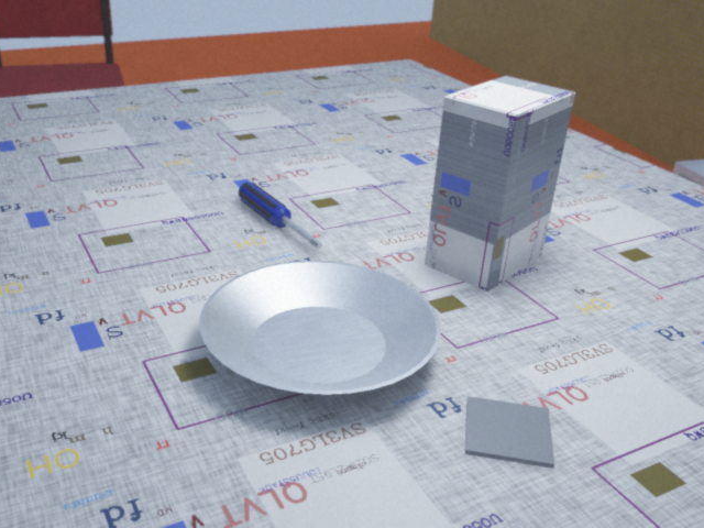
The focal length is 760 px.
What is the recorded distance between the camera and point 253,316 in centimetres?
56.7

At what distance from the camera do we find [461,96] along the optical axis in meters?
0.598

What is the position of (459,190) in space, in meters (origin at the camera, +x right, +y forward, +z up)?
(0.087, 0.618, 0.059)

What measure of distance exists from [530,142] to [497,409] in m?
0.217

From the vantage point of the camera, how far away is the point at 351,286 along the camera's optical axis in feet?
1.972

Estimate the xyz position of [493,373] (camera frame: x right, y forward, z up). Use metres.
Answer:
(0.099, 0.536, -0.077)

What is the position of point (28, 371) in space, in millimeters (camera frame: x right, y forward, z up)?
(-219, 504, -73)

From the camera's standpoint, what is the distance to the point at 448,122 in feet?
1.978

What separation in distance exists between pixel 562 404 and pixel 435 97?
703 mm

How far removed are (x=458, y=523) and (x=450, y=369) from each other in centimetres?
14.0

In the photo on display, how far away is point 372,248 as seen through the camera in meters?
0.692

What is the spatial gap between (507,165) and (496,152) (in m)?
0.013

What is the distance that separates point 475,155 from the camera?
597 millimetres

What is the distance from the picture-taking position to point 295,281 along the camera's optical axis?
0.601m

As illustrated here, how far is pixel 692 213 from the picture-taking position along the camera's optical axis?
0.802 m

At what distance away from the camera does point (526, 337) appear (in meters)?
0.579

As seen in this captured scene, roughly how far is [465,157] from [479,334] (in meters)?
0.140
